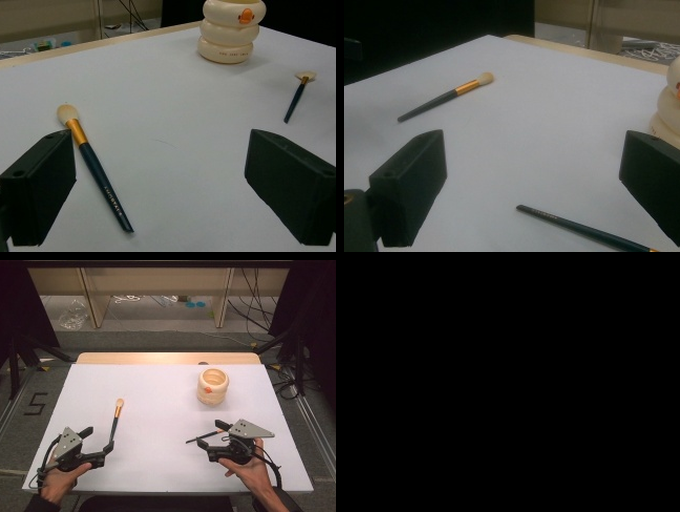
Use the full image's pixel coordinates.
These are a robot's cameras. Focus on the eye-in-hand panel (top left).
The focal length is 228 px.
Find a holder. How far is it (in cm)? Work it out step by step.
Location: (232, 31)
Edge pixels: (199, 26), (257, 34)
Apparent span = √((257 - 199)² + (34 - 26)²) = 59 px
True span ≈ 9.6 cm
Depth = focal length × true span / apparent span = 228 × 9.6 / 59 = 37.1 cm
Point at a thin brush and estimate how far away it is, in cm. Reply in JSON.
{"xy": [298, 97], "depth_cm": 32.4}
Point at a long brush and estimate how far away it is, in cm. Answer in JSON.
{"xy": [96, 170], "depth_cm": 20.7}
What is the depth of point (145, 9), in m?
1.685
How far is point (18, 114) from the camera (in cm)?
27.8
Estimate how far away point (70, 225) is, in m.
0.173
